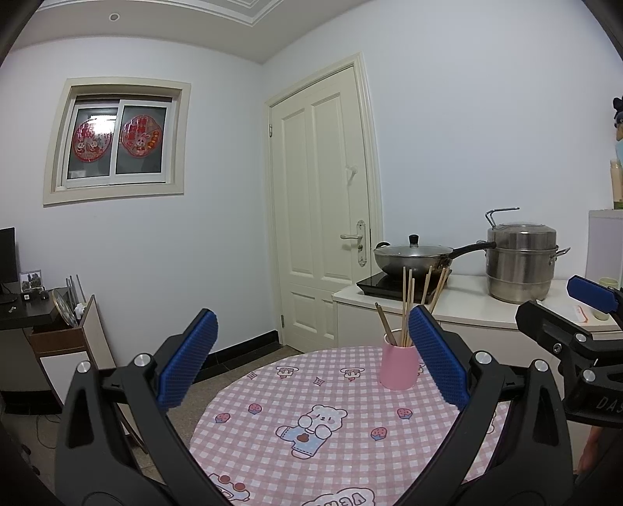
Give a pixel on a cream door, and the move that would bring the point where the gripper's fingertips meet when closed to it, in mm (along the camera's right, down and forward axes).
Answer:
(323,218), offset (59, -167, 1339)

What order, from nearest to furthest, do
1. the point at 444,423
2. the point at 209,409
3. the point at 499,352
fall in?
the point at 444,423
the point at 209,409
the point at 499,352

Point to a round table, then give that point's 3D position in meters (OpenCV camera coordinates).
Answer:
[331,440], at (0.027, 0.311, 0.278)

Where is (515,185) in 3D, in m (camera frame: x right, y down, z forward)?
(0.834, -0.227, 0.719)

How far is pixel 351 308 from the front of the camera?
77.9 cm

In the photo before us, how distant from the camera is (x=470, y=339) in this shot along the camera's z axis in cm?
50.6

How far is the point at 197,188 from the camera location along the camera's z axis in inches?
57.49

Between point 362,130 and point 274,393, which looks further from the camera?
point 362,130

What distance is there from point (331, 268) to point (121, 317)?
138.4cm

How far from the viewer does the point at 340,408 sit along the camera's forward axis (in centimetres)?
35.7

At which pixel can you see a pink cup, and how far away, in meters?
[400,370], 0.382 meters

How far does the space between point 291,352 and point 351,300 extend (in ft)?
4.053

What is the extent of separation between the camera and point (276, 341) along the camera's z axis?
1.905m

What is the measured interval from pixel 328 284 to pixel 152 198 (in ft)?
4.095

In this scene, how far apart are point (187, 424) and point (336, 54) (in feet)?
7.867

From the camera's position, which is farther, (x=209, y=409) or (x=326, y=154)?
(x=326, y=154)

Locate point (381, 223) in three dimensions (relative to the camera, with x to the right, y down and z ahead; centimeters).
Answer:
(34.4, -8.7, 119.4)

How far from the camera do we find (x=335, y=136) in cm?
133.8

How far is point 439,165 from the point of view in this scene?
0.953 metres

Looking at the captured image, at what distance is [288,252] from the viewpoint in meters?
1.733
